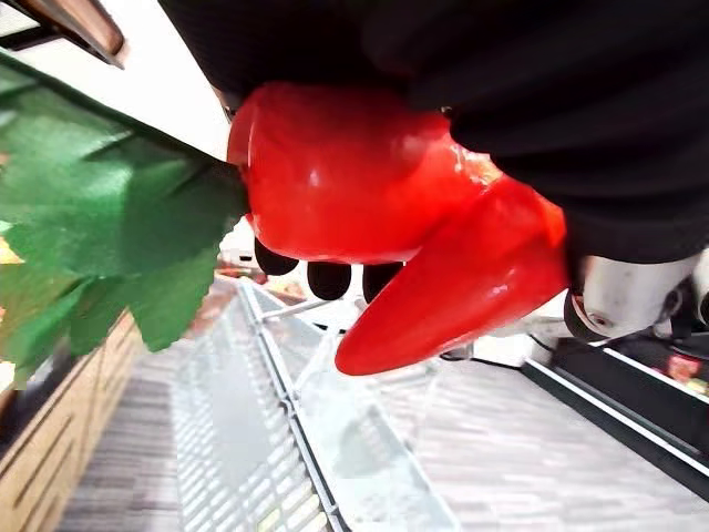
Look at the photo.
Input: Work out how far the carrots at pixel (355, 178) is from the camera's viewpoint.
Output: 86 millimeters
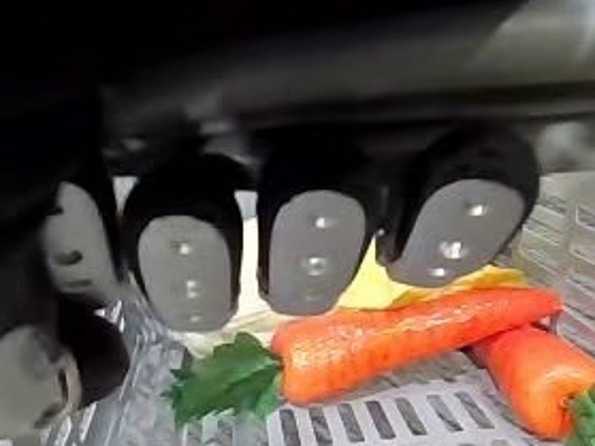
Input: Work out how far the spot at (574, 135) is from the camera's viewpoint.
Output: 99 millimeters
